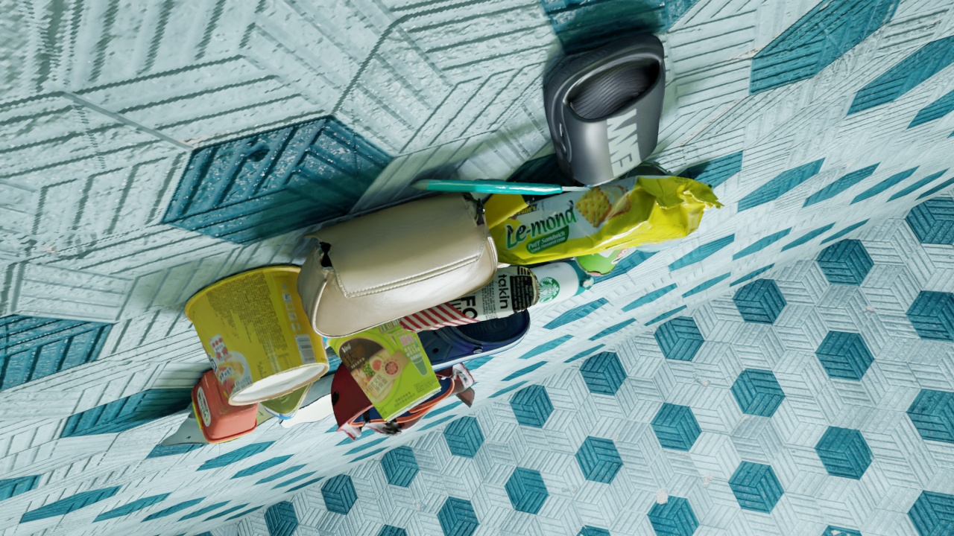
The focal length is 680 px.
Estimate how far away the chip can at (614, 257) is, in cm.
95.1
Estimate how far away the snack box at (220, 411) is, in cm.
94.9
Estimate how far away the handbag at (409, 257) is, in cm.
69.2
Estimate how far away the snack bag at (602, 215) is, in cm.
78.0
